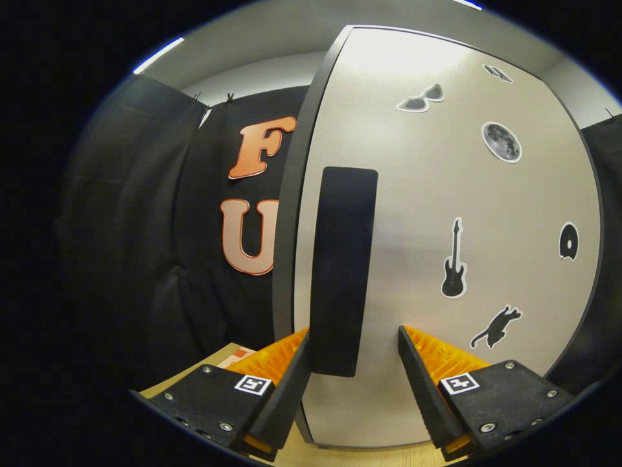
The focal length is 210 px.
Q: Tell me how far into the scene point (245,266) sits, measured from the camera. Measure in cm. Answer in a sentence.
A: From the lens, point (245,266) is about 81.2 cm away.
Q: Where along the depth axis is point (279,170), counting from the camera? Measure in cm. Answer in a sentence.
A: Relative to the camera, point (279,170) sits at a depth of 76.9 cm.
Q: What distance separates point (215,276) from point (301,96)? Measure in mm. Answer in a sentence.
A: The segment joining point (215,276) and point (301,96) has a length of 965 mm.
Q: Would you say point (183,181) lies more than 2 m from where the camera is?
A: no
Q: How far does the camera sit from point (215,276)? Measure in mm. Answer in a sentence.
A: From the lens, point (215,276) is about 859 mm away.
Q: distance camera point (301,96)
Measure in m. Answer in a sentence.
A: Relative to the camera, point (301,96) sits at a depth of 0.759 m.
